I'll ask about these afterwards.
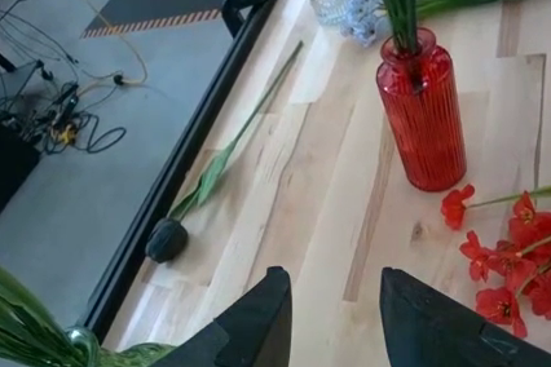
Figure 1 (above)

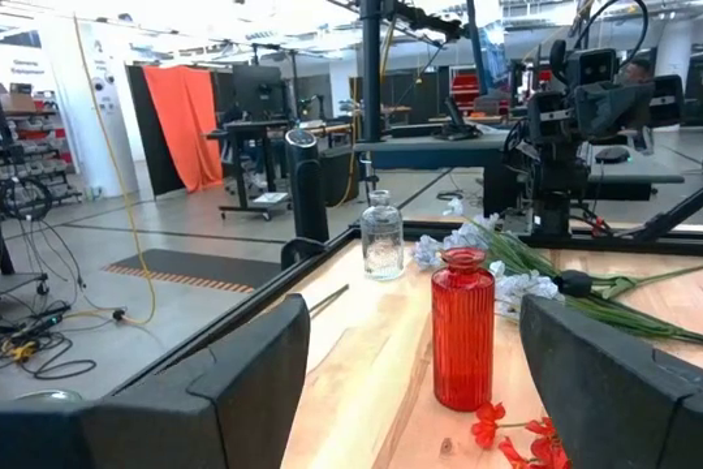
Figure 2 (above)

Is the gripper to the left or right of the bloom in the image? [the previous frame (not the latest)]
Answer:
Left.
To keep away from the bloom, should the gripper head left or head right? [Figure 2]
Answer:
Left.
